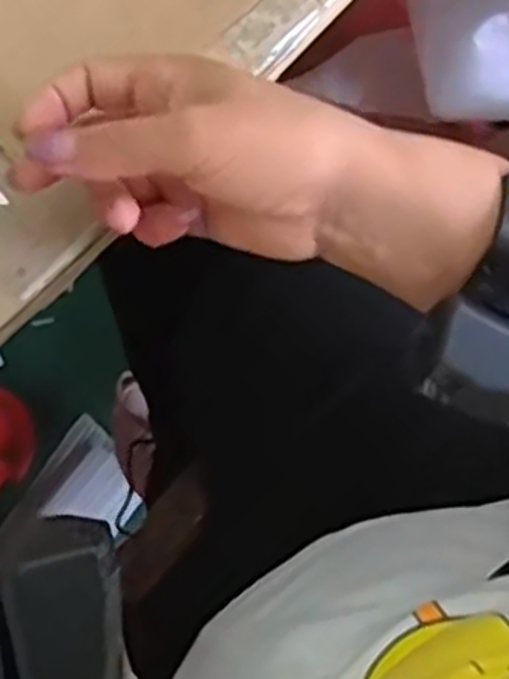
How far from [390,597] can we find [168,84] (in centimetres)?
21.8

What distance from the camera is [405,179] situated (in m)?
0.313

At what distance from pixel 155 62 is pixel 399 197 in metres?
0.104

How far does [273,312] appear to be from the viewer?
1.827 ft

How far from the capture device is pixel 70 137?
308 mm

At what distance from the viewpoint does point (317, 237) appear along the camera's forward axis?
330mm

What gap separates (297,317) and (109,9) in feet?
0.736

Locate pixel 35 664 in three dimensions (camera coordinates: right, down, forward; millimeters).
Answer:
(-61, 89, 257)

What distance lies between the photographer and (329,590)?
0.392 metres

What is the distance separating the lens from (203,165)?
0.305 metres

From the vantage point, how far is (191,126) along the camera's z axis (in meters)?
0.302

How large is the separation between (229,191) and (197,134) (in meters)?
0.024

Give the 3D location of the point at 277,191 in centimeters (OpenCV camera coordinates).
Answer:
(0.8, -5.2, 31.5)

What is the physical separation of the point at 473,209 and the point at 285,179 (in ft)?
0.214

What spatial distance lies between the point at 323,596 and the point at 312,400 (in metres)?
0.179

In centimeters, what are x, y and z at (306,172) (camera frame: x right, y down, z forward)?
(1.8, -5.8, 31.1)

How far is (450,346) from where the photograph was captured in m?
0.311

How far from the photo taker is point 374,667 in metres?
0.352
